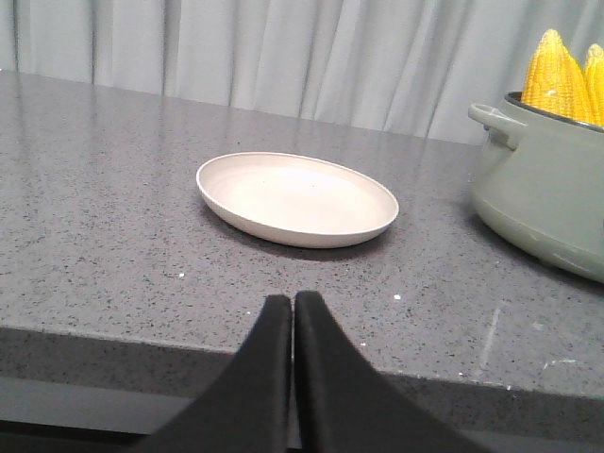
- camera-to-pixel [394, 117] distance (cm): 86
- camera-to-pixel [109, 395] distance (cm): 29
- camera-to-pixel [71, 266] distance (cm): 33
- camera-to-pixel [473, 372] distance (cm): 29
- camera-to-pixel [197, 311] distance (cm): 30
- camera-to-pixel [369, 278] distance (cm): 37
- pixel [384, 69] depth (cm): 84
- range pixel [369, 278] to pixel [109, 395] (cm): 20
